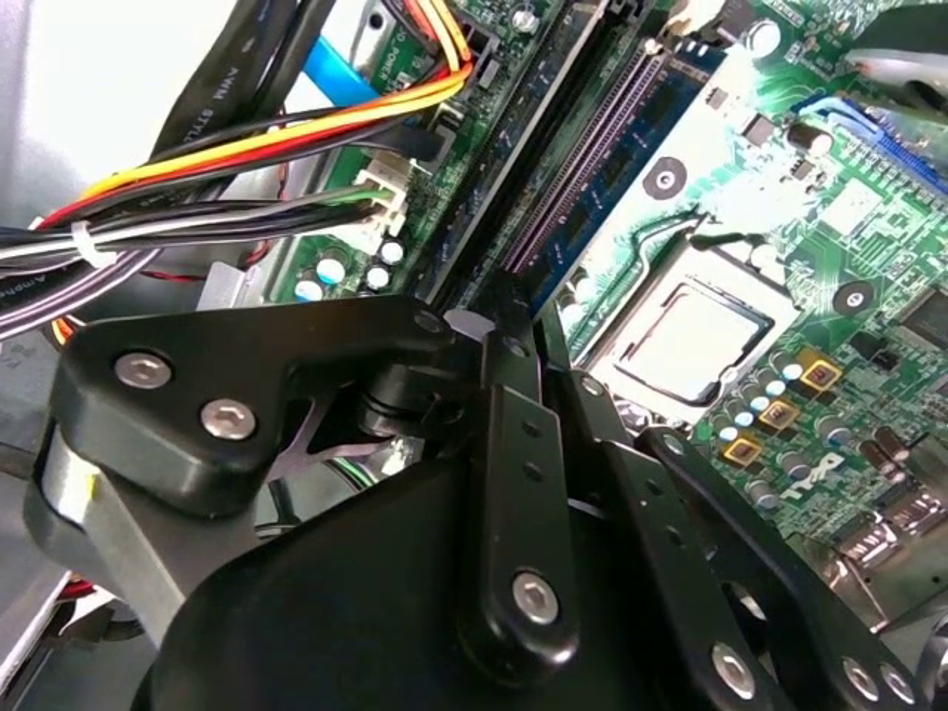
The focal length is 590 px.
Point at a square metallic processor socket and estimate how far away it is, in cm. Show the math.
Location: (705, 314)
Opposite edges: (639, 405), (746, 264)
Size in pixels = sqrt((746 - 639)^2 + (405 - 264)^2) = 177 px
Physical size: about 5.4 cm
Distance = focal length * physical size / size in pixels = 590 * 5.4 / 177 = 18.0 cm
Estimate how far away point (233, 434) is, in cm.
7.3
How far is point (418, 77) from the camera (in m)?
0.143
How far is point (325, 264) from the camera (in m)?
0.164
